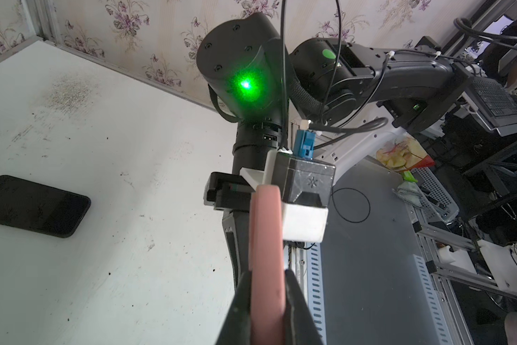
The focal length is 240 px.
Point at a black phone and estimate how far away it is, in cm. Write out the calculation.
Pixel: (19, 203)
Edge pixels: (23, 228), (33, 182)
Size in the image = sqrt((33 - 23)^2 + (228 - 182)^2) = 47 px
True size: about 7.7 cm
Depth = focal length * true size / size in the image = 240 * 7.7 / 47 = 39.3 cm
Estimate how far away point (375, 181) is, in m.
0.857
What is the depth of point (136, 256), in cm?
43.8
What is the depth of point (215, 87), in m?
0.208
